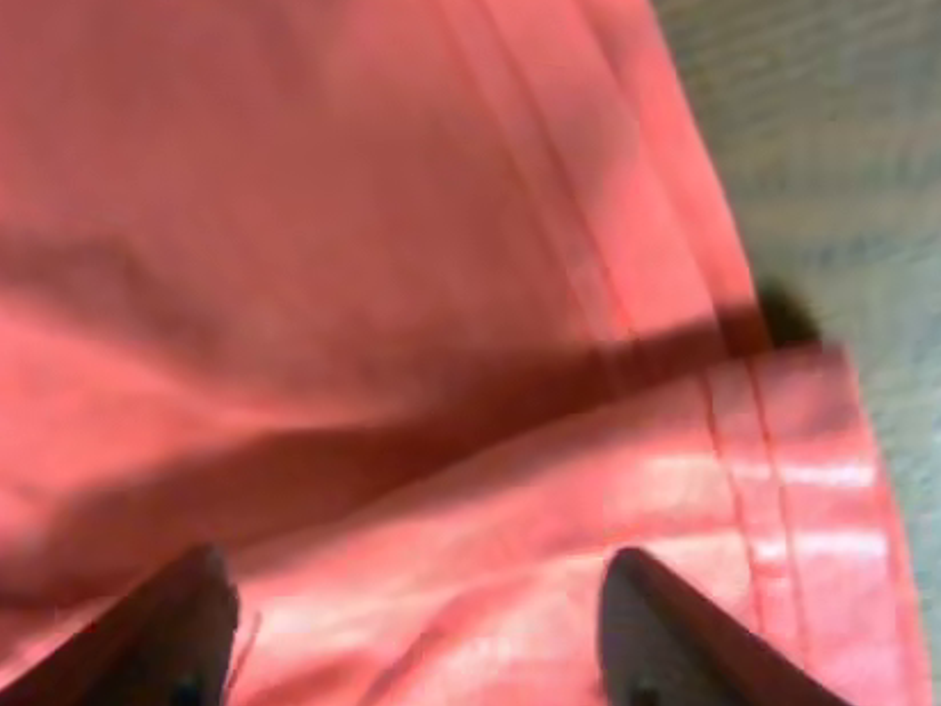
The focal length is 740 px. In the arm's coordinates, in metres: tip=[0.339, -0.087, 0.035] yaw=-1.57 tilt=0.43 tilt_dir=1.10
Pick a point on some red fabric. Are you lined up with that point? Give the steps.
Red fabric: at (215, 245)
Going straight down, the gripper lands at: (493, 467)
Error right in the picture: about -0.061 m
Error up in the picture: about 0.034 m
Picture right, in the arm's axes = (cos(yaw), sin(yaw)) = (cos(-1.57), sin(-1.57)) = (0.001, -1.000)
Picture up, in the arm's axes = (-sin(yaw), cos(yaw)) = (1.000, 0.001)
Move = error right * picture right + error up * picture up = -0.061 * (0.001, -1.000) + 0.034 * (1.000, 0.001) = (0.034, 0.061) m
Target = tip + move = (0.339, -0.087) + (0.034, 0.061) = (0.373, -0.026) m
Length of the move = sqrt(0.034^2 + 0.061^2) = 0.070 m
Lined up (within 0.02 m)? 0.070 >= 0.02, so no
